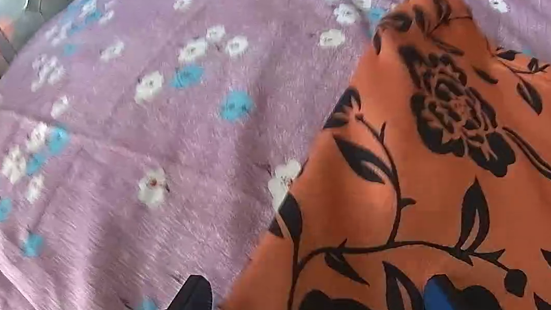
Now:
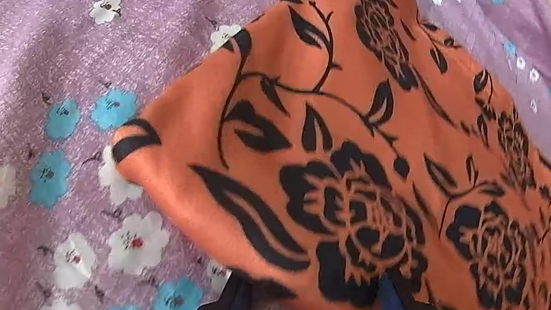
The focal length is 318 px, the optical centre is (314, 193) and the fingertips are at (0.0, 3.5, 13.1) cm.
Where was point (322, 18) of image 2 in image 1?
[375, 136]
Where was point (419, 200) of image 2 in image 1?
[546, 307]
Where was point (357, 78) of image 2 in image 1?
[436, 204]
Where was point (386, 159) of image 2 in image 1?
[493, 282]
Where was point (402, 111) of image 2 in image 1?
[502, 210]
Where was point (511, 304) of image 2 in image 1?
out of view
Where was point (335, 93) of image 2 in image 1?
[414, 238]
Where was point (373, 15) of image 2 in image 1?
[439, 86]
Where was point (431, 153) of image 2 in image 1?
[550, 244]
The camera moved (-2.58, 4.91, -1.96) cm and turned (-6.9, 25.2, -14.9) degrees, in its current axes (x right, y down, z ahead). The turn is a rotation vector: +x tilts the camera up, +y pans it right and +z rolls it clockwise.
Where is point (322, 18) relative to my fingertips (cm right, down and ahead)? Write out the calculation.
In image 1: (375, 136)
Lens distortion: too large to triangulate
Depth ≈ 14.4 cm
Right of the camera ≈ 0.4 cm
Down from the camera ≈ -8.9 cm
Offset = (right, down, depth) - fingertips = (0.4, -8.9, 14.4) - (0.0, 3.5, 13.1) = (0.4, -12.4, 1.3) cm
Between the fingers? no
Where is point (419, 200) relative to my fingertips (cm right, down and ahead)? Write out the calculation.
In image 1: (546, 307)
Lens distortion: too large to triangulate
Depth ≈ 15.3 cm
Right of the camera ≈ 5.3 cm
Down from the camera ≈ 0.3 cm
Offset = (right, down, depth) - fingertips = (5.3, 0.3, 15.3) - (0.0, 3.5, 13.1) = (5.3, -3.2, 2.2) cm
Between the fingers? no
